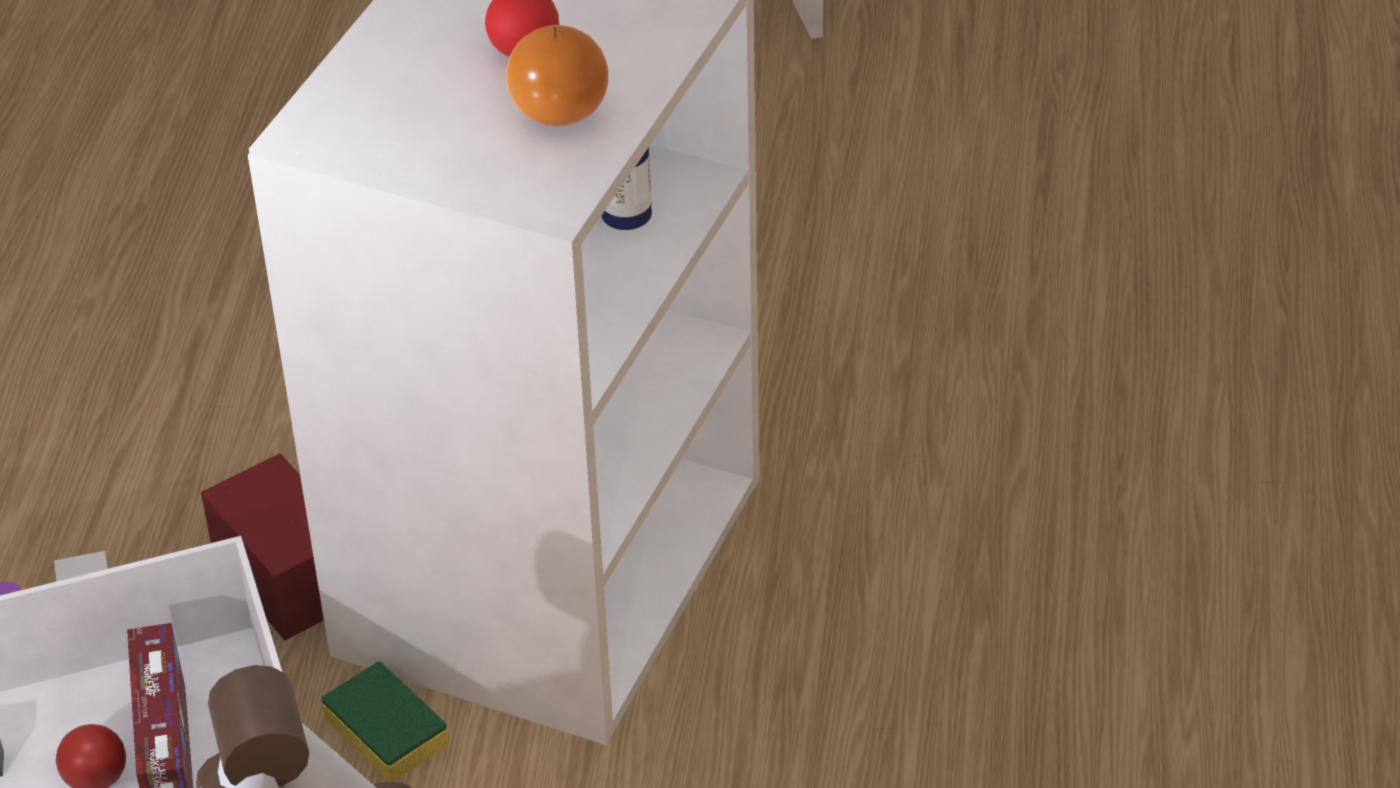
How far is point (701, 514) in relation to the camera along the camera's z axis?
9.438 feet

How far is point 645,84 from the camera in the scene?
2417 mm

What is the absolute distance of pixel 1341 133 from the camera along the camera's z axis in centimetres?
329.6

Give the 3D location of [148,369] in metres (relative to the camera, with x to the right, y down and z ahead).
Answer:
(-0.565, -0.025, 3.065)

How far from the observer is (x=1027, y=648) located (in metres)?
2.77

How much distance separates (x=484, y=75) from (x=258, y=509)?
22.33 inches

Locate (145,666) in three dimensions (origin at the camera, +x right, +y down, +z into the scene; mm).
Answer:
(-492, 242, 2653)

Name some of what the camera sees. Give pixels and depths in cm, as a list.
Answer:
- sponge (385, 721): 268.0 cm

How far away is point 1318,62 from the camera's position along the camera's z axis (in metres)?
3.39

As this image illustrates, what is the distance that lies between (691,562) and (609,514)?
0.785 ft

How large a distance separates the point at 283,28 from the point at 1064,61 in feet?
2.96

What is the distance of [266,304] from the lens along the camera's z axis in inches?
123.32

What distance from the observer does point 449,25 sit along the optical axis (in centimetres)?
248.0

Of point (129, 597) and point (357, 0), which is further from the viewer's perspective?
point (357, 0)

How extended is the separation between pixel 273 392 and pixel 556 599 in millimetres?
578

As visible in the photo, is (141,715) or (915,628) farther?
(915,628)

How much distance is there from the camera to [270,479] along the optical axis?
2820 mm

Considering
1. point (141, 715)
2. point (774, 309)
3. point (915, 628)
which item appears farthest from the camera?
point (774, 309)
